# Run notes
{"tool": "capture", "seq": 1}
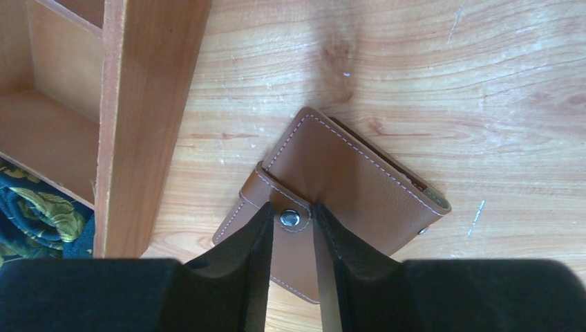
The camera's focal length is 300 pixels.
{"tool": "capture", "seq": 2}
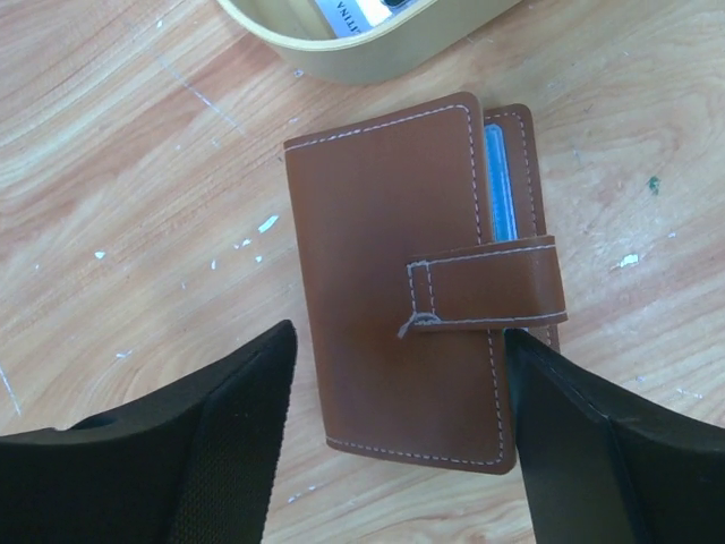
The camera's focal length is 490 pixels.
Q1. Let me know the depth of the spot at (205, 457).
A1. Around 3.5 inches.

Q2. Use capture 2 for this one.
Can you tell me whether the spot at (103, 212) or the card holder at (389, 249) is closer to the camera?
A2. Closer: the card holder at (389, 249)

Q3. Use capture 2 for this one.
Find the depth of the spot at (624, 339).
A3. I'd estimate 6.2 inches.

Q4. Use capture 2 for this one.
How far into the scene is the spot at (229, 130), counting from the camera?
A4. About 7.2 inches.

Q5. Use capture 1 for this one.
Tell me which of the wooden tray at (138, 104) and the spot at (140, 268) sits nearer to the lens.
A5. That would be the spot at (140, 268).

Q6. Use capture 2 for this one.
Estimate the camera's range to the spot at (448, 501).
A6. Approximately 6.9 inches.

